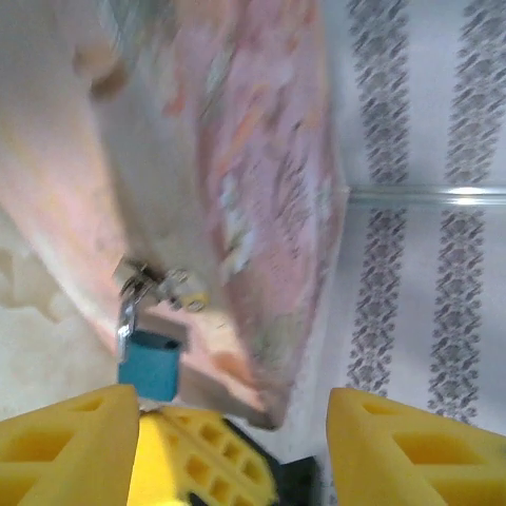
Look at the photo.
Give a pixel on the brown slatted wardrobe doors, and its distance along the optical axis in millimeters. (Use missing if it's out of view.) missing
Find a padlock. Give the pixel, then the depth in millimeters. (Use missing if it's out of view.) <150, 364>, 161 mm
